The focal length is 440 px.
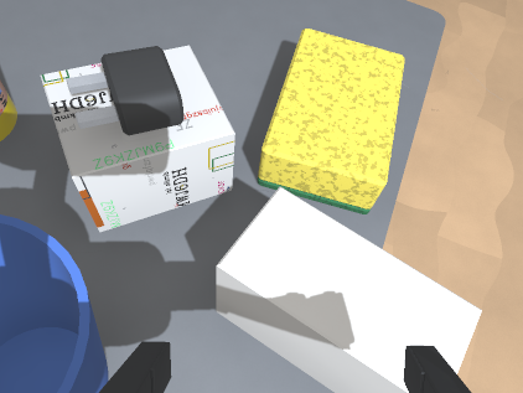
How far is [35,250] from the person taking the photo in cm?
15.9

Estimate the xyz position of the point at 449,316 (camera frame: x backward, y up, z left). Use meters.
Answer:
(-0.173, -0.050, -0.077)

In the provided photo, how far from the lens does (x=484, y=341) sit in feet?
0.777

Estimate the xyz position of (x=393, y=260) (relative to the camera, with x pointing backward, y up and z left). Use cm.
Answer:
(-18.5, -2.8, -5.7)

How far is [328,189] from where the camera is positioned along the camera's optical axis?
26.0 cm

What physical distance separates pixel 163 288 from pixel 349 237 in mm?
108

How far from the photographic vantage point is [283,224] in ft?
0.620

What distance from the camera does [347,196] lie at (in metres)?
0.260

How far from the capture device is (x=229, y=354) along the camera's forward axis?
22.1 cm

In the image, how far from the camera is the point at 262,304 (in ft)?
0.590

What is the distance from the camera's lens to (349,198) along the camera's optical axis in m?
0.261

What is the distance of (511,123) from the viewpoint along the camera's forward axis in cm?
32.9

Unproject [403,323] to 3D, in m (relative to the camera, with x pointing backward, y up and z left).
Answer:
(-0.170, -0.051, -0.057)
